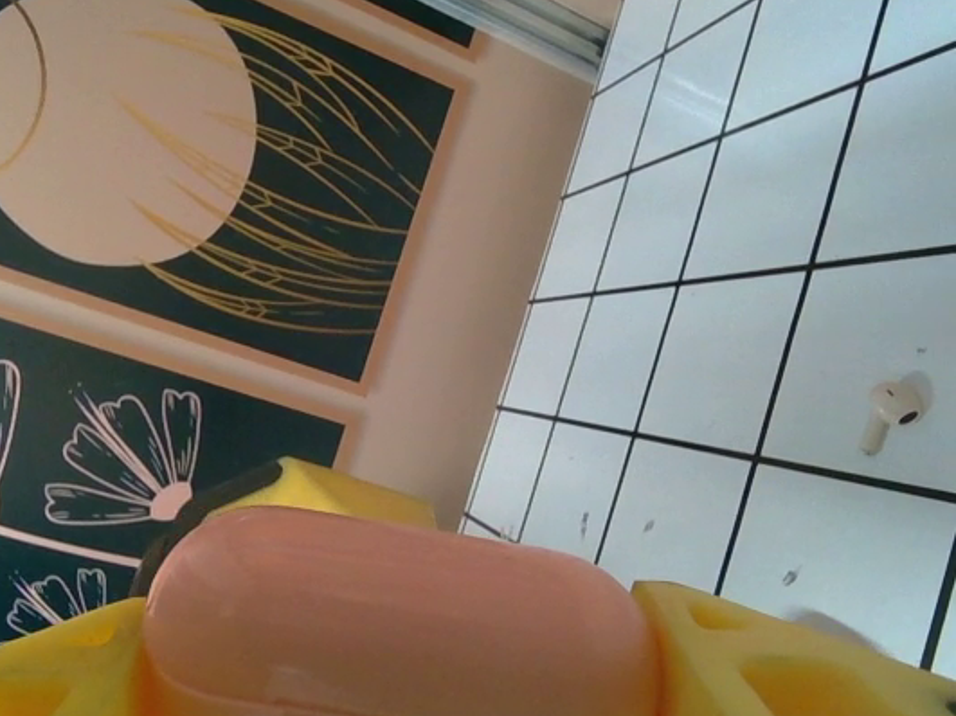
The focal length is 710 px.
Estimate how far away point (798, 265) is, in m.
0.36
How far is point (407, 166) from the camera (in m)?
0.70
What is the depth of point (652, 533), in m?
0.40
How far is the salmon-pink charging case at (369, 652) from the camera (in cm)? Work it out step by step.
Actual span ≈ 5.6 cm
Edge pixels: (146, 652), (656, 652)
Apparent span = 656 − 146 = 510 px
Distance = focal length × actual span / apparent span = 710 × 5.6 / 510 = 7.8 cm
